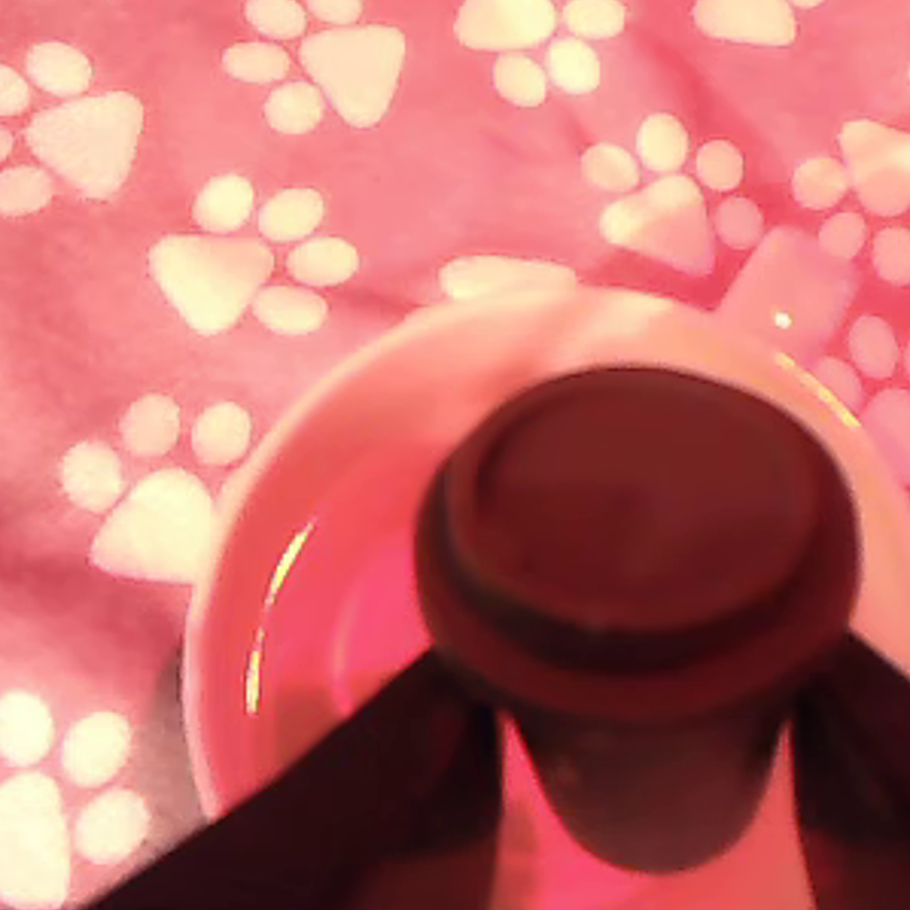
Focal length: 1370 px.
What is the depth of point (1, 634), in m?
0.208
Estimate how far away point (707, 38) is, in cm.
26.2
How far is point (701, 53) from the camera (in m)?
0.261
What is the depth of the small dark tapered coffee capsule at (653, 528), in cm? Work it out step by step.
Actual size ≈ 3.4 cm
Edge pixels: (533, 762), (727, 386)
Size in the image = √((727 − 533)² + (762 − 386)²) = 423 px
Distance = focal length × actual size / size in the image = 1370 × 3.4 / 423 = 11.0 cm
